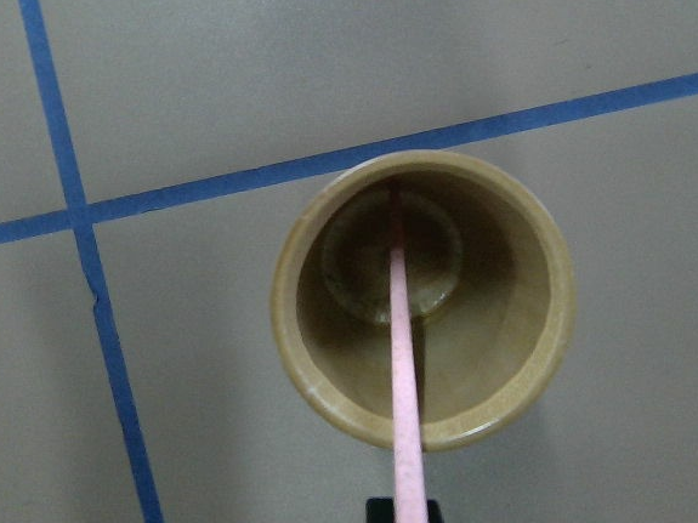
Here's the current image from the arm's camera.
**Question:** Would the tan cup go between two walls 0.05 metres apart? (Y/N)
**Answer:** N

